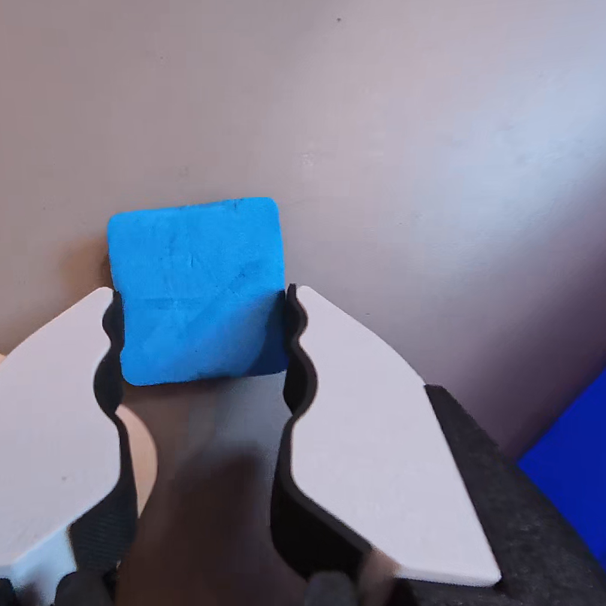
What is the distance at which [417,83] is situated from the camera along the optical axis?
0.170 m

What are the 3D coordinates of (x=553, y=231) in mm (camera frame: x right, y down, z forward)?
(78, -22, 179)

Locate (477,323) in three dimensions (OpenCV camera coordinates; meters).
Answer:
(0.054, 0.008, 0.174)

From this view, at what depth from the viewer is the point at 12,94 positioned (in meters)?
0.144

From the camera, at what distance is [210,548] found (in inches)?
6.10

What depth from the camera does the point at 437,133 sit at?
0.172 meters

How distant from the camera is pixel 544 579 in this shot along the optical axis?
6.7 centimetres

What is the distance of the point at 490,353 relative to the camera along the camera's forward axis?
0.175 metres

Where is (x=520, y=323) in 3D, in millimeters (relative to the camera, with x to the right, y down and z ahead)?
(68, 8, 177)

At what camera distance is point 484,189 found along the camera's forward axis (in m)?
0.175

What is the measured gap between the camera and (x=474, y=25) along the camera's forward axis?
17.4 centimetres

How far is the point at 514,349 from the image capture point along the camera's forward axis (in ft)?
0.578
